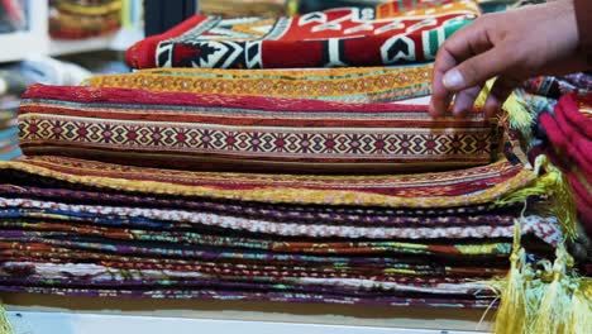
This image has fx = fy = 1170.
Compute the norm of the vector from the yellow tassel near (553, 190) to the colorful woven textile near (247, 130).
My estimate is 28.9 cm.
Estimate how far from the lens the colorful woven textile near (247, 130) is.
Close to 110.6 cm.
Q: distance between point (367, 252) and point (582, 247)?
approx 20.8 cm
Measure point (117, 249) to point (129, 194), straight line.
My estimate is 5.1 cm.
